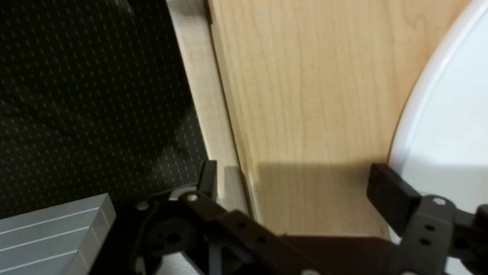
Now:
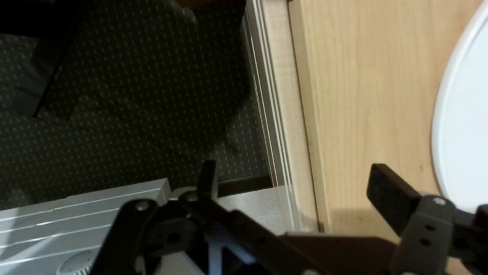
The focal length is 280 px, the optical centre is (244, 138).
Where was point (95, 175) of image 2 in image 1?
[23, 192]
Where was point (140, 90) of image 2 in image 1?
[71, 92]
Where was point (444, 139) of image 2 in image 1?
hidden
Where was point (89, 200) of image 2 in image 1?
[11, 226]
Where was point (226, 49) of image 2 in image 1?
[169, 45]
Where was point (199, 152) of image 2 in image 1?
[145, 159]
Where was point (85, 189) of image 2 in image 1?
[11, 208]
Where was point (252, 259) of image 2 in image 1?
on the gripper
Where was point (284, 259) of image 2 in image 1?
on the gripper
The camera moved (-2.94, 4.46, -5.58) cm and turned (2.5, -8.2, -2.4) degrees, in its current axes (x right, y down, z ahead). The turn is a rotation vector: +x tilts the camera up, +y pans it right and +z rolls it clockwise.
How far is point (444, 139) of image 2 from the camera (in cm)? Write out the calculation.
In image 1: hidden, so can't triangulate
Depth by eye ≈ 21.3 cm
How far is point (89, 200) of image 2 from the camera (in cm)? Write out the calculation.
In image 1: (11, 226)
Lens distortion: small
With the camera's turn undone = (11, 226) rotated by (-2.5, 8.2, 2.4) degrees = (66, 222)
Disparity in x = 66 - 89 = -23 px
Pixels from centre = 66 - 244 = -178 px
Depth = (focal length * move right - pixels from centre * move ahead) / disparity = (280 * (-2.94) - (-178) * (-5.58)) / (-23) = (-823.2 - 993.24) / (-23) = -1816.44 / (-23) = 79.0 cm
